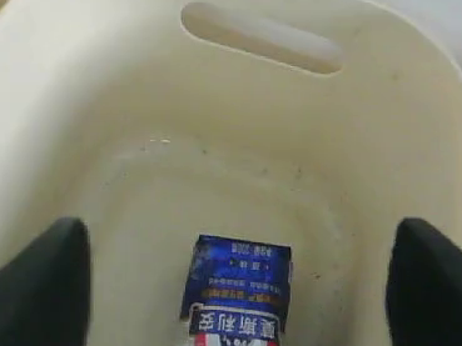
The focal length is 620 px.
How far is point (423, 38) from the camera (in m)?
0.233
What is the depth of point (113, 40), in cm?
28.2
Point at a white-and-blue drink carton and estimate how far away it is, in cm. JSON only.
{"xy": [234, 315], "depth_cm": 26.1}
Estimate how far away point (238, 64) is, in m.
0.297
